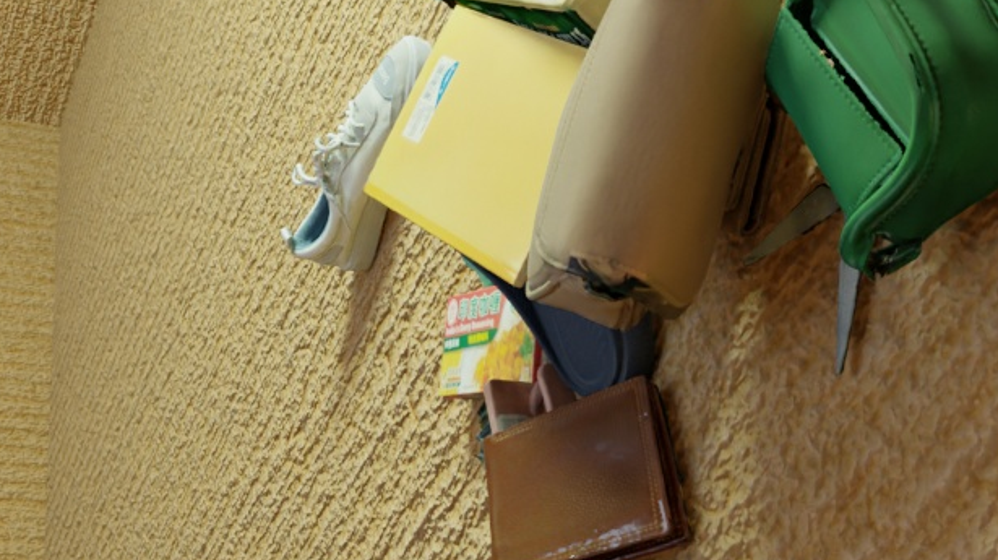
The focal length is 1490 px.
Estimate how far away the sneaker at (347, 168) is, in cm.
135.0
